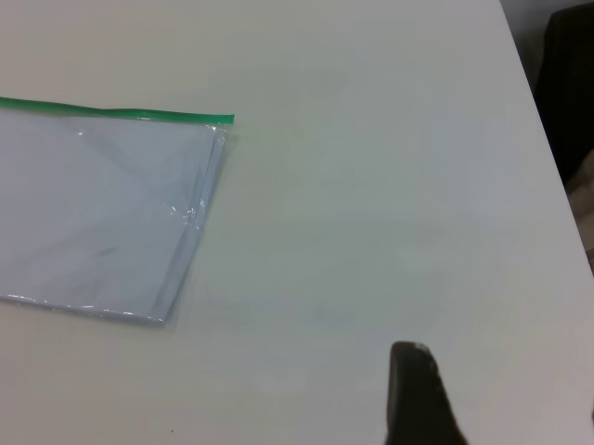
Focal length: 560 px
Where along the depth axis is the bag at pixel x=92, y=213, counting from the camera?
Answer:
It's about 22.1 in away.
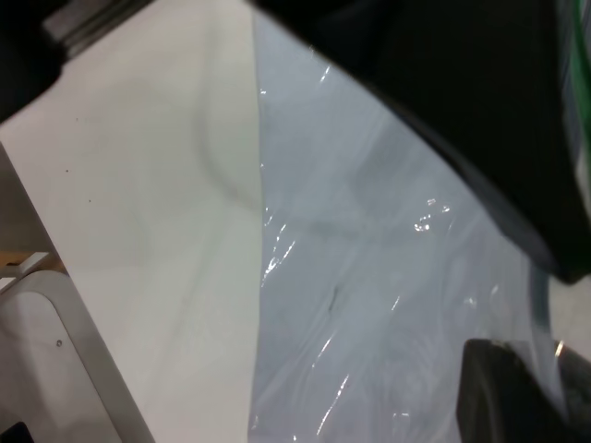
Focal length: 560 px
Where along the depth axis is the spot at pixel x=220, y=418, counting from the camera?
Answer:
It's about 12.8 in away.
